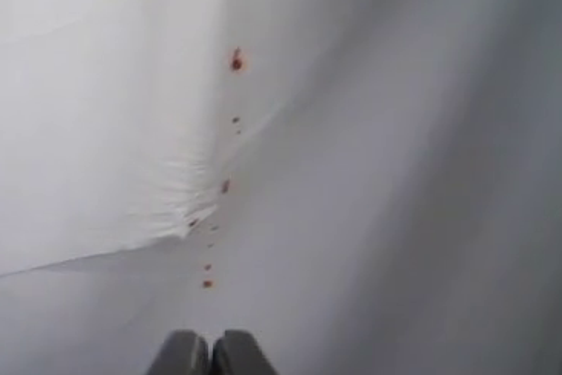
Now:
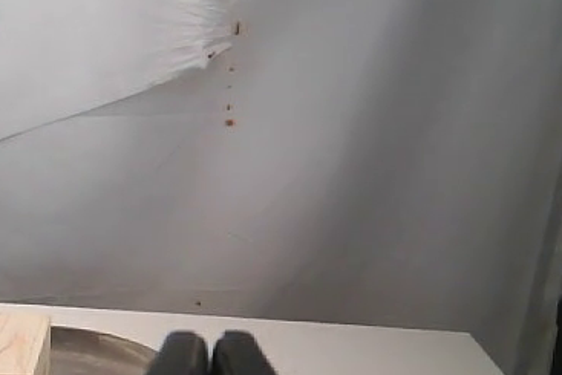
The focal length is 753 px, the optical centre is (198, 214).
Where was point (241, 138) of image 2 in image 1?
[219, 300]
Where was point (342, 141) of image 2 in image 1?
[329, 316]
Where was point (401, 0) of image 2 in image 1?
[404, 174]
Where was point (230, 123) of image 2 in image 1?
[208, 284]
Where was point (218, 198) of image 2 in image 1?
hidden
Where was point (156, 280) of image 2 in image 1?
out of view
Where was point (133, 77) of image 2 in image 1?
[103, 233]
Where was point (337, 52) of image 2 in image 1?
[330, 222]
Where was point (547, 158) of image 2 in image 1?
[550, 351]
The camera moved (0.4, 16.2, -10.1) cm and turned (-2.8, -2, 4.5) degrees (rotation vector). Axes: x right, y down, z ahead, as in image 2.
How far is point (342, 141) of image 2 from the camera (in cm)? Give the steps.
Match in image 1: (329, 316)
Lens distortion: small
With the camera's turn undone = (329, 316) rotated by (2.8, 2, -4.5) degrees = (362, 268)
Parallax in y = 268 - 141 = 127 px
Pixels from centre = 268 - 214 = 54 px
Depth = (focal length · move down - pixels from centre · move ahead) / parallax = (753 · 16.2 - 54 · (-10.1)) / 127 = (12198.6 - (-545.4)) / 127 = 12744 / 127 = 100.3 cm
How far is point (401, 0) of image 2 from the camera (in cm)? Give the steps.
Match in image 1: (404, 174)
Lens distortion: small
With the camera's turn undone = (404, 174) rotated by (2.8, 2, -4.5) degrees = (428, 119)
Parallax in y = 119 - 0 = 119 px
Pixels from centre = 119 - 214 = -95 px
Depth = (focal length · move down - pixels from centre · move ahead) / parallax = (753 · 16.2 - (-95) · (-10.1)) / 119 = (12198.6 - 959.5) / 119 = 11239.1 / 119 = 94.4 cm
